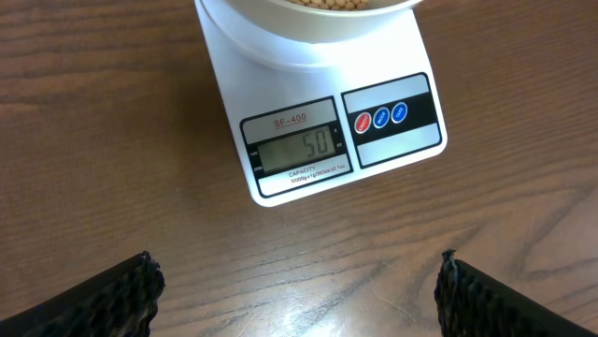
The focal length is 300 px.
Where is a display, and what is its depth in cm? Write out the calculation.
Location: (293, 150)
Endpoints: (261, 159), (332, 139)
Size in pixels = sqrt((332 - 261)^2 + (159 - 139)^2) = 74 px
True size: about 5.1 cm
Depth = focal length * true size / size in pixels = 300 * 5.1 / 74 = 20.7 cm
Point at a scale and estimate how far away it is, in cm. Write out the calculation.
Location: (333, 104)
Endpoints: (224, 106), (424, 48)
Size in pixels = sqrt((424 - 224)^2 + (106 - 48)^2) = 208 px
True size: about 14.9 cm
Depth = focal length * true size / size in pixels = 300 * 14.9 / 208 = 21.5 cm
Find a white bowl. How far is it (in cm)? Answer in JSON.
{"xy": [304, 23], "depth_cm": 14.1}
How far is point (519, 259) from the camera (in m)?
0.240
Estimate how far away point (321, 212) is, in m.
0.224
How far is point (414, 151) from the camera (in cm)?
22.2
